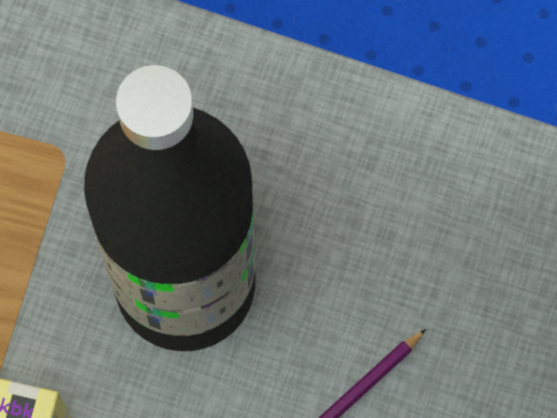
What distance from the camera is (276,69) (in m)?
1.130

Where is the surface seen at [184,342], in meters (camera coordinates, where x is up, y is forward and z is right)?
(-0.070, 1.064, -0.049)

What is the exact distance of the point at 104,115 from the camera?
1122 mm

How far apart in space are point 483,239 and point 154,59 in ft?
0.682

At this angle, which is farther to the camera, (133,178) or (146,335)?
(146,335)

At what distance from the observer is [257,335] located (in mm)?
1088

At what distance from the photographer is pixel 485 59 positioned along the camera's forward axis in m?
1.947

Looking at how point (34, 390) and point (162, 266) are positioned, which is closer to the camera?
point (162, 266)

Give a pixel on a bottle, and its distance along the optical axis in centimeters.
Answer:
(173, 214), 87.9 centimeters

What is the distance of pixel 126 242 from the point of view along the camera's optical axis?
901 mm

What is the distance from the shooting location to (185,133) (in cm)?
81.8

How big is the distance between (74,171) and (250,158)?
3.80 inches

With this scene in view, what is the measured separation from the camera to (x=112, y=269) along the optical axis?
3.179ft

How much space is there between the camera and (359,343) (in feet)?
3.567

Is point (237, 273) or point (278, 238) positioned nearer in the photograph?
point (237, 273)

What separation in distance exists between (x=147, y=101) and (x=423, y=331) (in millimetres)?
325

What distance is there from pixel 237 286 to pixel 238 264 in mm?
38

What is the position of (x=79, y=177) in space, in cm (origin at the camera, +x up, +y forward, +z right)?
(1.7, 111.2, -10.9)
